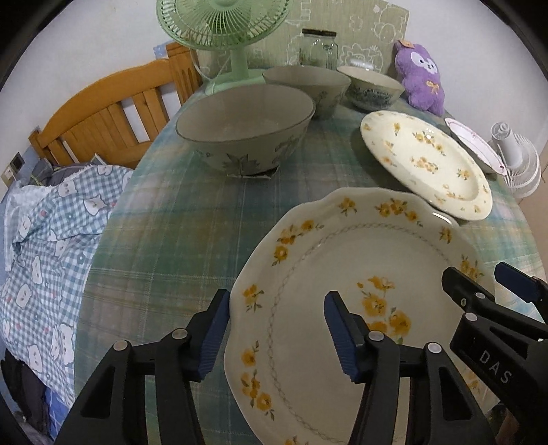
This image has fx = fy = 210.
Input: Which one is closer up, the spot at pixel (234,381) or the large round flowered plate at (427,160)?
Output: the spot at pixel (234,381)
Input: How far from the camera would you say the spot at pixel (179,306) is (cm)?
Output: 14.4 centimetres
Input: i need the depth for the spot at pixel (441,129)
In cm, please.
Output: 30.3 centimetres
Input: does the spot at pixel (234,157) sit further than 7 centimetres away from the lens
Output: yes
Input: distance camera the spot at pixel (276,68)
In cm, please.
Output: 24.9 centimetres
